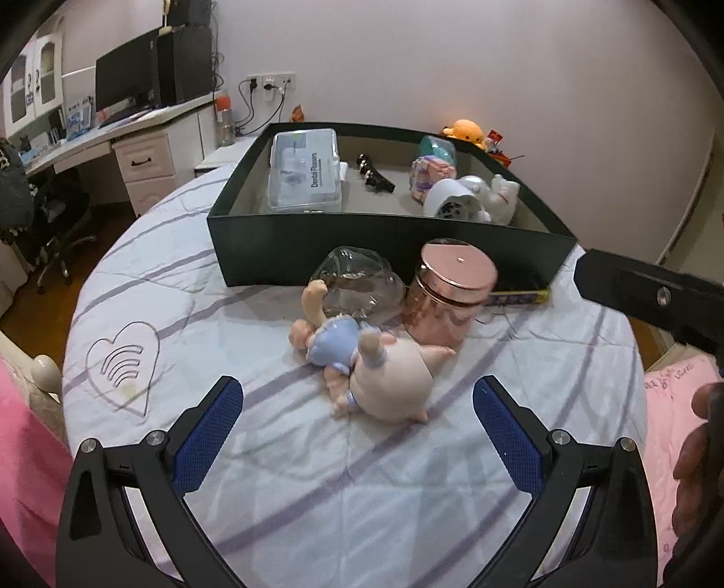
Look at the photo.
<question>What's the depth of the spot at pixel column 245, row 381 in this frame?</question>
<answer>0.134 metres.</answer>
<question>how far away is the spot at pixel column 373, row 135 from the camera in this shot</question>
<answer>0.314 metres.</answer>
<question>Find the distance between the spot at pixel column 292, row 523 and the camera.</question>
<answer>0.089 metres.</answer>
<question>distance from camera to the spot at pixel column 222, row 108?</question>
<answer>0.971 metres.</answer>
